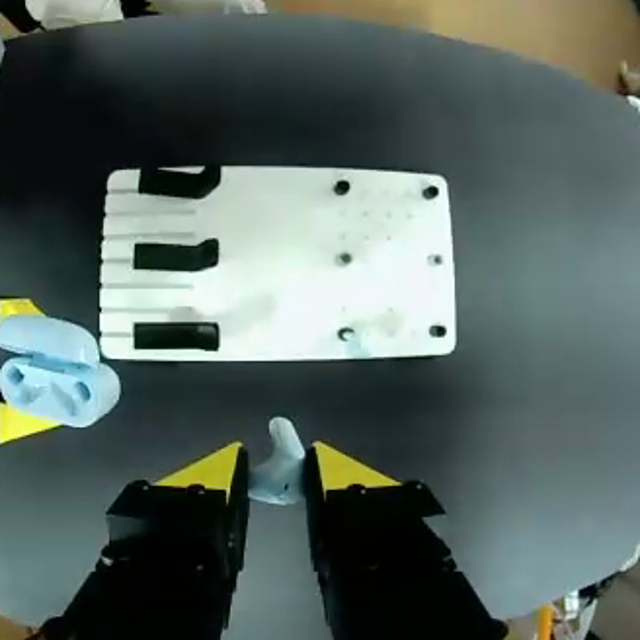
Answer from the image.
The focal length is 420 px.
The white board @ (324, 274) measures 15.6cm across.
